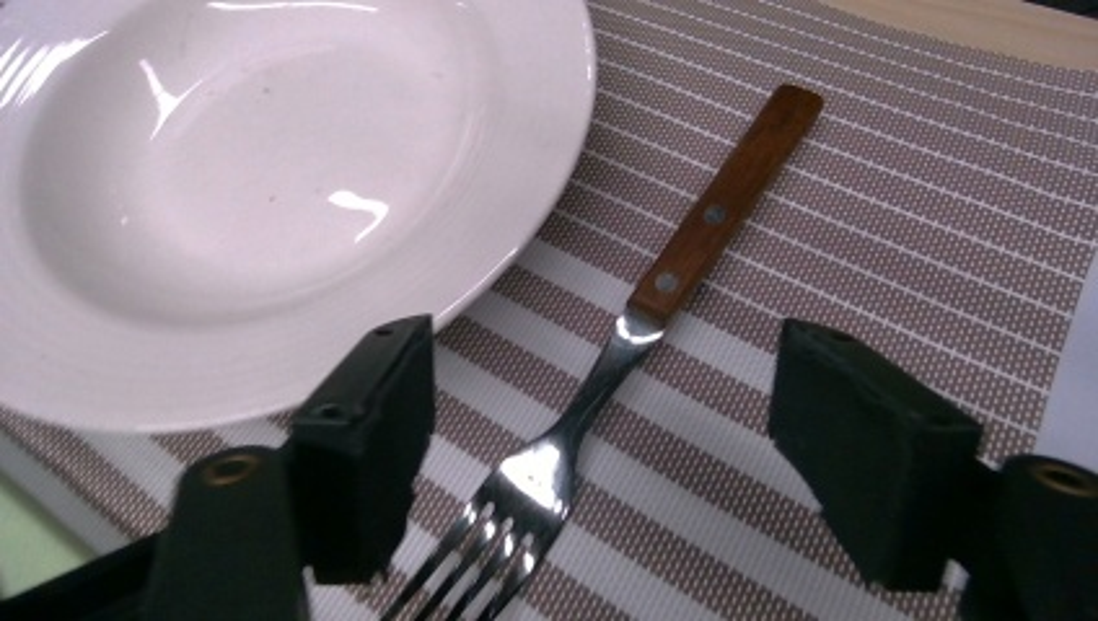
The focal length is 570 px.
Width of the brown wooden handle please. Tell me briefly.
0.6 inches or so.
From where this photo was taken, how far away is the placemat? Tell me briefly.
About 6.7 inches from the camera.
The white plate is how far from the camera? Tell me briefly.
About 7.8 inches.
